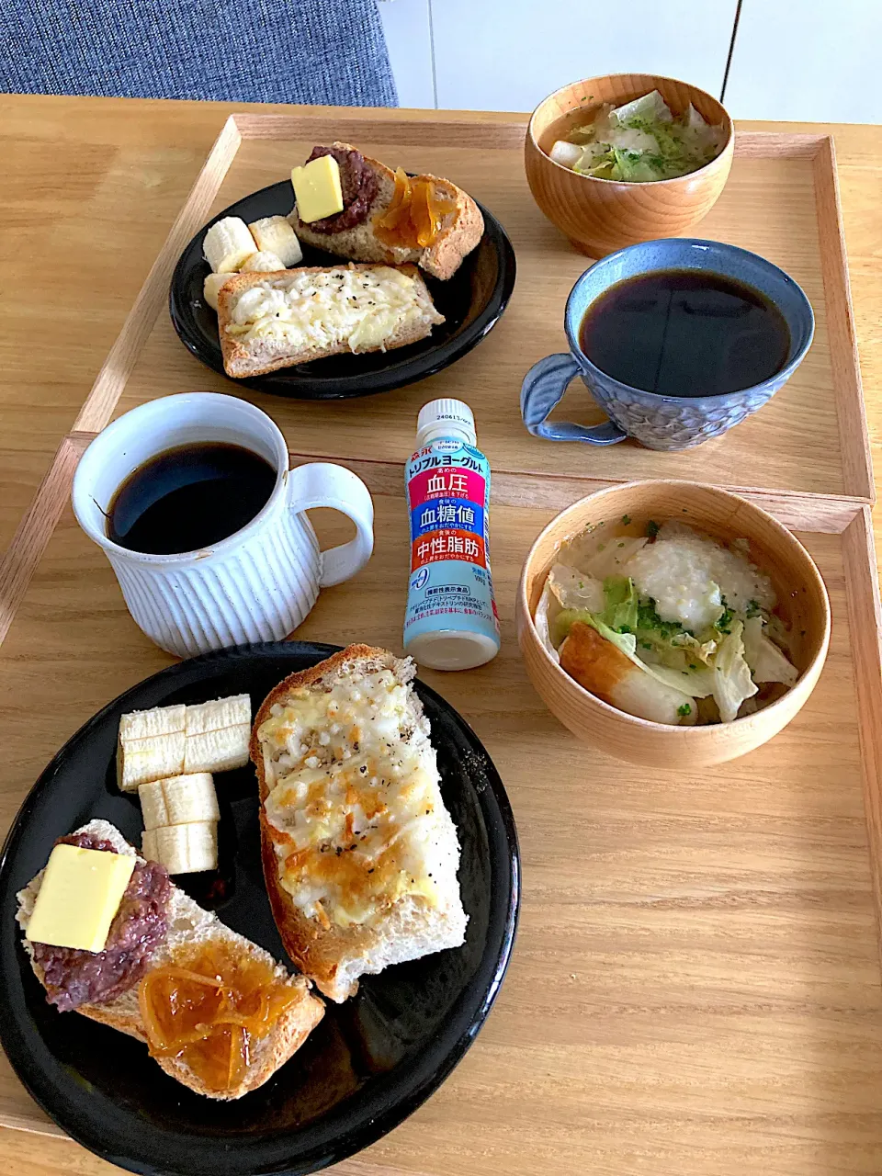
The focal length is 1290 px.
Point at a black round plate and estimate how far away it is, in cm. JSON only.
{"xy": [354, 370], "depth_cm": 65.4}
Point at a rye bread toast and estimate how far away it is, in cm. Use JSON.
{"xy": [196, 933], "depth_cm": 48.3}
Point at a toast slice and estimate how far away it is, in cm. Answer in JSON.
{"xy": [354, 819], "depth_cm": 48.1}
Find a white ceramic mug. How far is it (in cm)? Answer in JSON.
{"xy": [244, 559], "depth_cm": 52.8}
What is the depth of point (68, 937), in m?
0.469
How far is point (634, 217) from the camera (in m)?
0.679
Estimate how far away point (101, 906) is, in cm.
47.1
